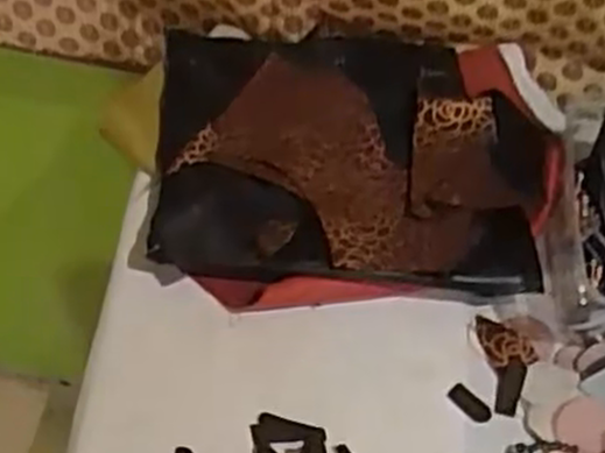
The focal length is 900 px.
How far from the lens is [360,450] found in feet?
1.724

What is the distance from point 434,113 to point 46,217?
554 millimetres

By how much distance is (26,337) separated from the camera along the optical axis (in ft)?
3.955

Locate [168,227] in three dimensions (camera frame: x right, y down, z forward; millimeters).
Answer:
(-86, 1, 568)

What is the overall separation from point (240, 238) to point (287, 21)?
0.232 m

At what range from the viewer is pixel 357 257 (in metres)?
0.569

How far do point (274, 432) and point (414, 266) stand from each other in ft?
0.447

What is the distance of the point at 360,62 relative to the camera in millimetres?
696

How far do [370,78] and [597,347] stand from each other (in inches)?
9.91

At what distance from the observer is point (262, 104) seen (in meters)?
0.644

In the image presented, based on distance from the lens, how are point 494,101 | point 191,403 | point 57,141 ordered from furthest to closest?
point 57,141 → point 494,101 → point 191,403

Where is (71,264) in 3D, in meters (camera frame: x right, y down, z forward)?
(-0.290, 0.048, 1.103)

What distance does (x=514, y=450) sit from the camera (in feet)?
1.772

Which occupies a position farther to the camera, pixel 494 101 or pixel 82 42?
pixel 82 42

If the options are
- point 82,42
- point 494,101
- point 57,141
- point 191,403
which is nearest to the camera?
point 191,403

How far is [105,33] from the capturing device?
763 mm

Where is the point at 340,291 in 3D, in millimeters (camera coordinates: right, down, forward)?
(22, 42, 575)

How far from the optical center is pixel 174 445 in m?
0.504

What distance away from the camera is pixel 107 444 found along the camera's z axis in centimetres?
49.1

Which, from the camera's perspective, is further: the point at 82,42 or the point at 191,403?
the point at 82,42

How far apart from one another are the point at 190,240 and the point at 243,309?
2.16 inches

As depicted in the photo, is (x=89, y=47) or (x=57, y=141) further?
(x=57, y=141)

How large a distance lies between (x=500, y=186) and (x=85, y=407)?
12.17 inches
